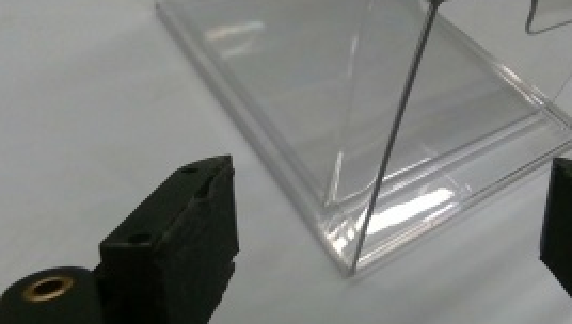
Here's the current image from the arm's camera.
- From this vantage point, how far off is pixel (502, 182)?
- 19.9cm
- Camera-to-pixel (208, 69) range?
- 22.6cm
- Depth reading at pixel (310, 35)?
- 12.9cm
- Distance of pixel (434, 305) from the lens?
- 16.0cm
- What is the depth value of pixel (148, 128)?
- 21.1cm
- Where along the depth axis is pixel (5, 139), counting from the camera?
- 20.2cm
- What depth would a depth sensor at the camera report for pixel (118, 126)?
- 21.0cm
